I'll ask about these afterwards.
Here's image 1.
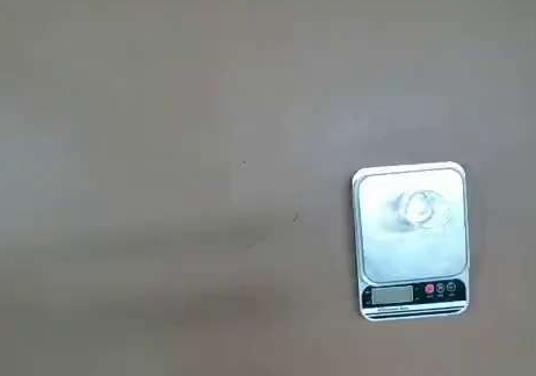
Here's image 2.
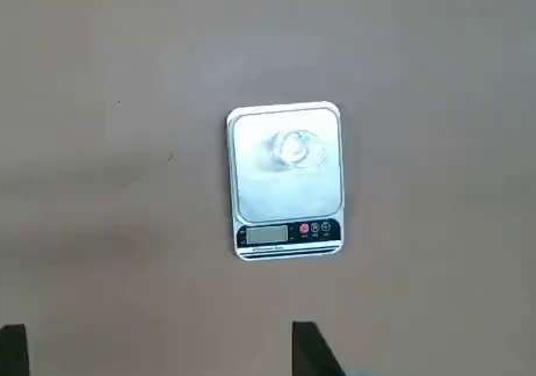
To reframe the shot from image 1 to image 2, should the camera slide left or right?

right

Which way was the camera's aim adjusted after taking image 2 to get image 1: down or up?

up

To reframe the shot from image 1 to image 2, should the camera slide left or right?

right

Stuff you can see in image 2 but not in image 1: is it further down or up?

down

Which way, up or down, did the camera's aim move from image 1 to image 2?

down

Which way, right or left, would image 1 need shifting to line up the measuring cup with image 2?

left

